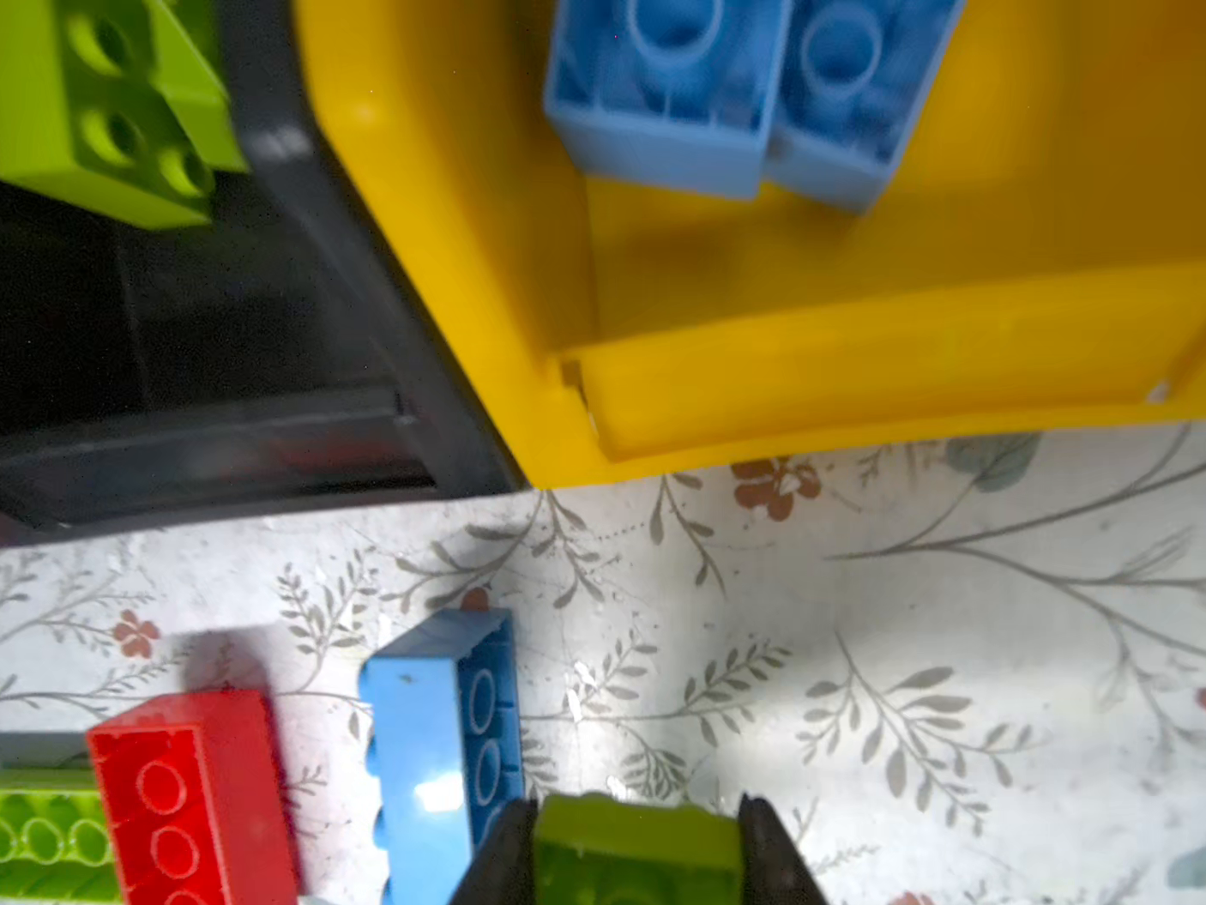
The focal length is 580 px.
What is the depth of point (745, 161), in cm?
8.3
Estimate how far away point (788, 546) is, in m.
0.134
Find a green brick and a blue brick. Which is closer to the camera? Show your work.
Green brick: at (21, 820), depth ~ 16.4 cm
Blue brick: at (438, 684), depth ~ 11.5 cm
Comparison: 11.5 < 16.4
Answer: blue brick
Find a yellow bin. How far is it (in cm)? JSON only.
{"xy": [1181, 177], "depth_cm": 8.9}
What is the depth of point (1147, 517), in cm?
12.3
